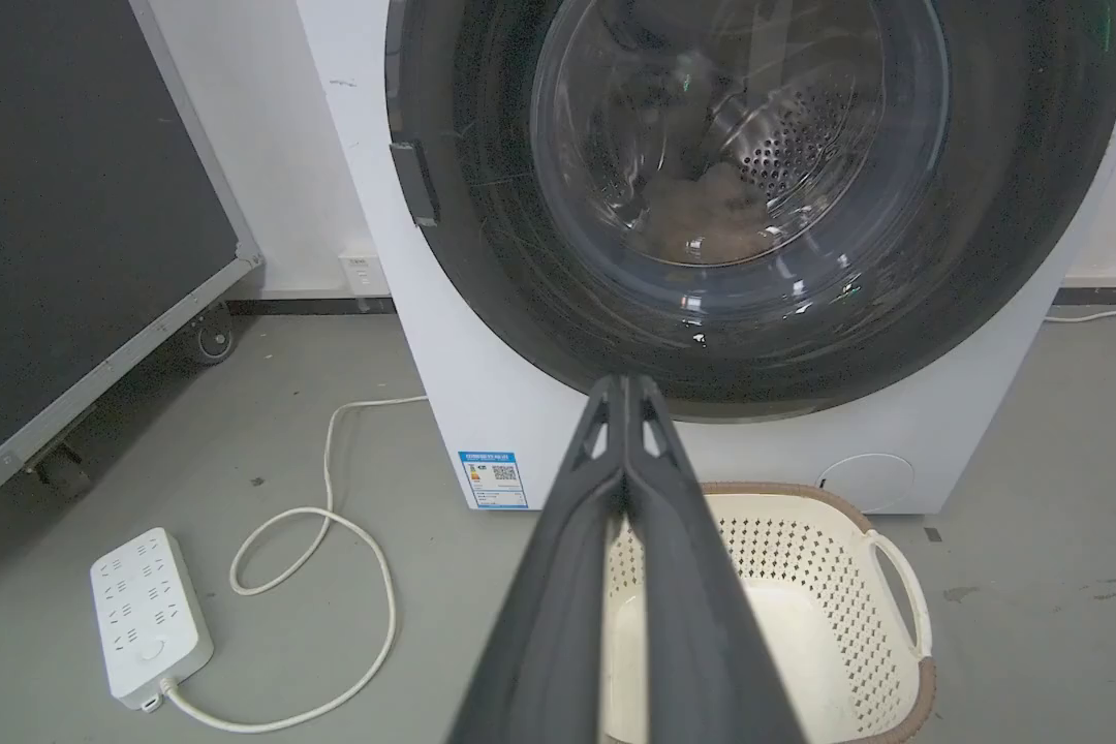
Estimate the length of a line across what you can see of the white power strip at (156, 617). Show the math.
True size ≈ 11.0 cm
Endpoints: (101, 637), (198, 603)
Size in the image = √((198 - 101)² + (637 - 603)²) = 103 px
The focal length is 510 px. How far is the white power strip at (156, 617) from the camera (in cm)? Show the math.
Distance from the camera = focal length · true size / size in the image = 510 · 11.0 / 103 = 54.5 cm
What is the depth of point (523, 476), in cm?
62.2
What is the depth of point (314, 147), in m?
0.947
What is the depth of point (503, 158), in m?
0.385
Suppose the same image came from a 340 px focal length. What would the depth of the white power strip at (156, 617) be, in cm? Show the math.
Distance from the camera = focal length · true size / size in the image = 340 · 11.0 / 103 = 36.3 cm
